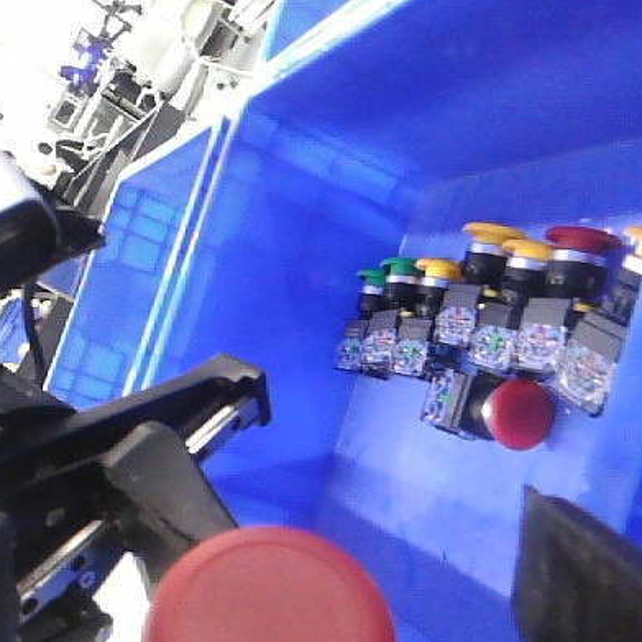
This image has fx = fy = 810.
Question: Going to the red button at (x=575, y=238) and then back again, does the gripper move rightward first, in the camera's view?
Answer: yes

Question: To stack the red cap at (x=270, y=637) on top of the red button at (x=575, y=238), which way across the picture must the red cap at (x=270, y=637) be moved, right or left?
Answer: right

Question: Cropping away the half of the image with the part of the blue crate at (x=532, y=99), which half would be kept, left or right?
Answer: left

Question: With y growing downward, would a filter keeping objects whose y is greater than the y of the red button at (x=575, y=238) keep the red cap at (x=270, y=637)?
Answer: yes

